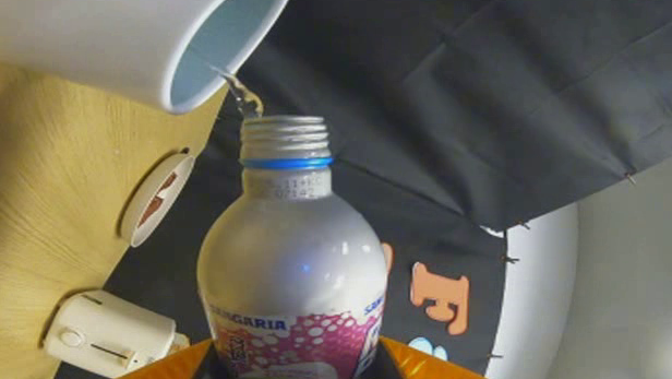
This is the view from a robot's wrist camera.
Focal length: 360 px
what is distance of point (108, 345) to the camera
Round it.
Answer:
Looks like 0.38 m.
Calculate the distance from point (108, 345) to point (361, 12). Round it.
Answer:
It comes to 0.84 m.
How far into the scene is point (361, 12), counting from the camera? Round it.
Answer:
Approximately 0.69 m.
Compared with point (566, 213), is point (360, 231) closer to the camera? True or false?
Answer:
True
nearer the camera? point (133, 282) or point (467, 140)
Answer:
I'd say point (133, 282).
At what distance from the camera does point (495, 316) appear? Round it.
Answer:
Roughly 1.17 m.
